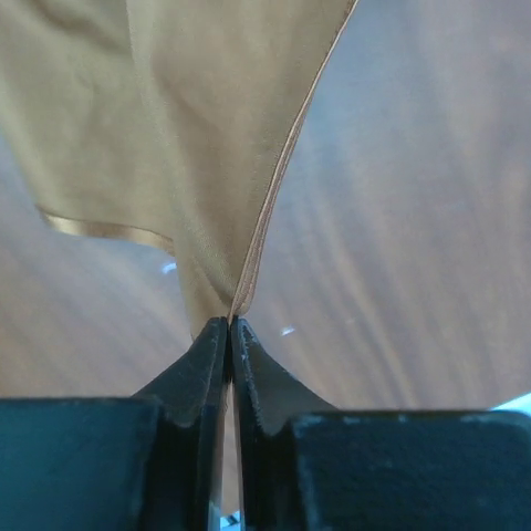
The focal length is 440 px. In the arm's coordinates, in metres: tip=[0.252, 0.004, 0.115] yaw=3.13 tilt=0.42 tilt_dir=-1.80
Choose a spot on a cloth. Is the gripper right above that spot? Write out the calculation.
Cloth: pixel (151, 115)
Going straight down, the gripper lands at: (211, 217)
Error right in the image ≈ -0.030 m
Error up in the image ≈ 0.056 m
Image right, in the arm's axes = (cos(yaw), sin(yaw)) = (cos(3.13), sin(3.13)) = (-1.000, 0.012)
Image up, in the arm's axes = (-sin(yaw), cos(yaw)) = (-0.012, -1.000)
Move = error right × image right + error up × image up = -0.030 × (-1.000, 0.012) + 0.056 × (-0.012, -1.000) = (0.029, -0.056) m
New position = tip + move = (0.252, 0.004) + (0.029, -0.056) = (0.281, -0.052) m
Distance to move = √(0.029² + (-0.056)²) = 0.063 m
Lined up (within 0.02 m)? 0.063 ≥ 0.02, so no
